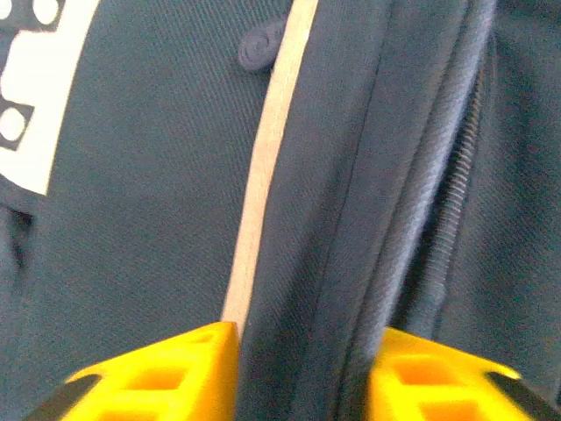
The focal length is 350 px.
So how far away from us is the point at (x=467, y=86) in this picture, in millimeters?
75

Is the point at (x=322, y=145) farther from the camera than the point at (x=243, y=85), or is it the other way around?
point at (x=243, y=85)

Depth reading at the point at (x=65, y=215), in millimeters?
143

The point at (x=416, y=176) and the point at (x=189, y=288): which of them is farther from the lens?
point at (x=189, y=288)

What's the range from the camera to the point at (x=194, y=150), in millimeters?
125

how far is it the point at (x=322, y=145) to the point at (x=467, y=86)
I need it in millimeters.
36

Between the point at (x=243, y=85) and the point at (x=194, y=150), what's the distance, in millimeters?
29

